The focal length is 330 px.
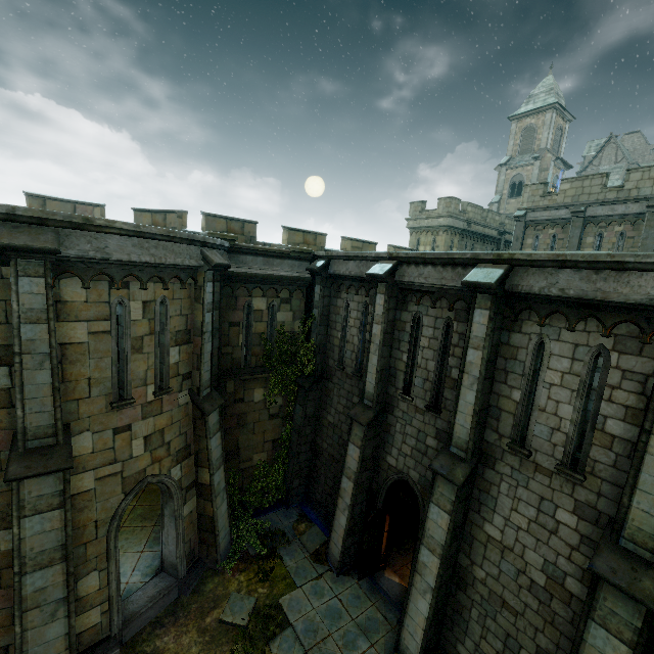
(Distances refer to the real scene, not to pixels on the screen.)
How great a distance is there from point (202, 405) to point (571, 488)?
9.13m

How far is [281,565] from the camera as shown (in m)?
10.8

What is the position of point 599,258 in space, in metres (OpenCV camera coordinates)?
(4.74, -1.20, 5.69)

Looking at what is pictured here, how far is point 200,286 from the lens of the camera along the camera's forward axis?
9336mm

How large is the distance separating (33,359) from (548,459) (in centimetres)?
1053

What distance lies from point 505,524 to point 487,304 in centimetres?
499

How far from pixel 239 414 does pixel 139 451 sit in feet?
13.7

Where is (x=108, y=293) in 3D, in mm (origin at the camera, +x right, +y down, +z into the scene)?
(-4866, -741, 7293)

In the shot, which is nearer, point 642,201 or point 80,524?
point 80,524

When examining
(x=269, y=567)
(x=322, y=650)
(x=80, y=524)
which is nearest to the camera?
(x=80, y=524)

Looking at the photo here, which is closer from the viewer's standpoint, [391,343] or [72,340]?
[72,340]

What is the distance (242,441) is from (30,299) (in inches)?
326

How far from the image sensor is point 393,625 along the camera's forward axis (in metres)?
9.23

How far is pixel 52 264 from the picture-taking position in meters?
6.48

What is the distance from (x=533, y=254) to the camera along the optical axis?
257 inches

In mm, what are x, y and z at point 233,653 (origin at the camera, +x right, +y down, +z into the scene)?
(-2406, 8401, 8414)

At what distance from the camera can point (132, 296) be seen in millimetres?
7684

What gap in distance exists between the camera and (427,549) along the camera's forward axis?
8070mm

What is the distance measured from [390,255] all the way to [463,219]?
19.0 m

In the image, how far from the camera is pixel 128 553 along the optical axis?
35.7ft

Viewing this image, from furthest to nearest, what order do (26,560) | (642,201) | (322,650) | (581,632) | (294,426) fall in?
(642,201)
(294,426)
(322,650)
(26,560)
(581,632)

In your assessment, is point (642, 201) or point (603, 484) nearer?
point (603, 484)

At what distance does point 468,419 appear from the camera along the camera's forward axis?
7645 millimetres
